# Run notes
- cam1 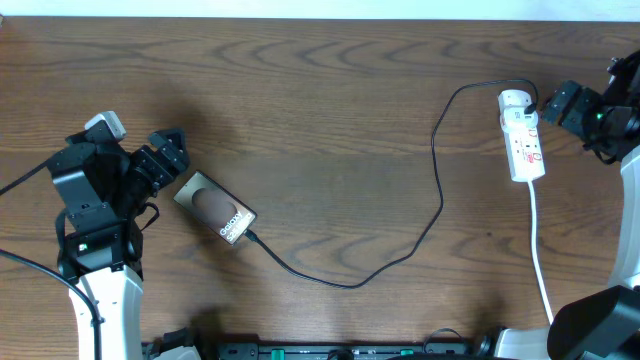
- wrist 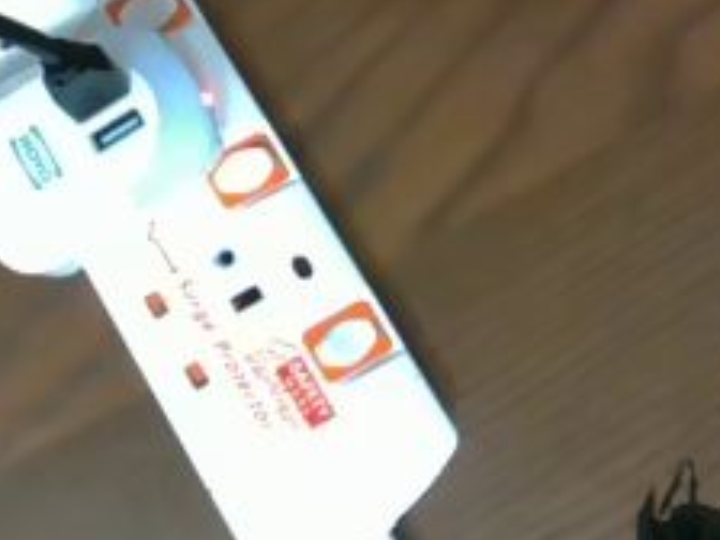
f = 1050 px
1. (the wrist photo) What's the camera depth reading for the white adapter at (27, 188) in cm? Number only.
25.7
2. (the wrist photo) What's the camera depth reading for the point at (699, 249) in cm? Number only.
32.5
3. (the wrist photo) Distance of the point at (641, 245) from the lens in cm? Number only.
32.4
